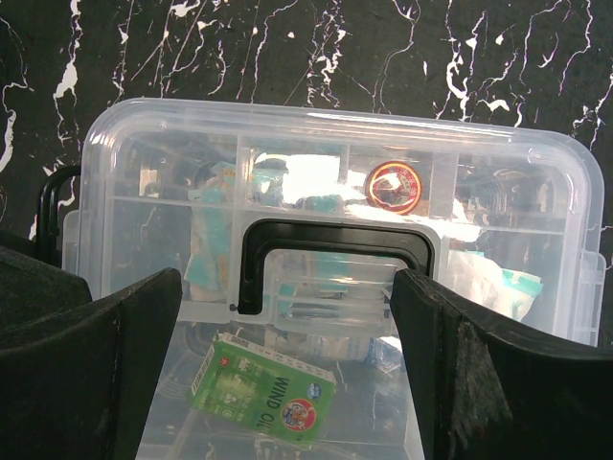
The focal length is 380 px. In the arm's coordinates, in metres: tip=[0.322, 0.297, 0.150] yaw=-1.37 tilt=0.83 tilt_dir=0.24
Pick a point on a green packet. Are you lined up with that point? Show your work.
Green packet: pixel (247, 383)
Spot straight below the gripper: (287, 274)
Gap right in the picture ~ -0.018 m
Gap up in the picture ~ -0.049 m
Picture right, in the arm's axes = (cos(yaw), sin(yaw)) = (cos(-1.37), sin(-1.37)) = (0.199, -0.980)
Picture up, in the arm's axes = (-sin(yaw), cos(yaw)) = (0.980, 0.199)
Move = gap right * picture right + gap up * picture up = -0.018 * (0.199, -0.980) + (-0.049) * (0.980, 0.199) = (-0.052, 0.008) m
New position = tip + move = (0.322, 0.297) + (-0.052, 0.008) = (0.270, 0.305) m
Distance to move = sqrt((-0.052)**2 + 0.008**2) = 0.053 m
Lined up (within 0.02 m)? 0.053 >= 0.02, so no
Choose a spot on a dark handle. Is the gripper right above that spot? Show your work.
Dark handle: pixel (266, 235)
Spot straight below the gripper: (287, 274)
Gap right in the picture ~ -0.008 m
Gap up in the picture ~ 0.016 m
Picture right, in the arm's axes = (cos(yaw), sin(yaw)) = (cos(-1.37), sin(-1.37)) = (0.199, -0.980)
Picture up, in the arm's axes = (-sin(yaw), cos(yaw)) = (0.980, 0.199)
Move = gap right * picture right + gap up * picture up = -0.008 * (0.199, -0.980) + 0.016 * (0.980, 0.199) = (0.014, 0.011) m
New position = tip + move = (0.322, 0.297) + (0.014, 0.011) = (0.336, 0.308) m
Distance to move = sqrt(0.014**2 + 0.011**2) = 0.018 m
Lined up (within 0.02 m)? 0.018 < 0.02, so yes
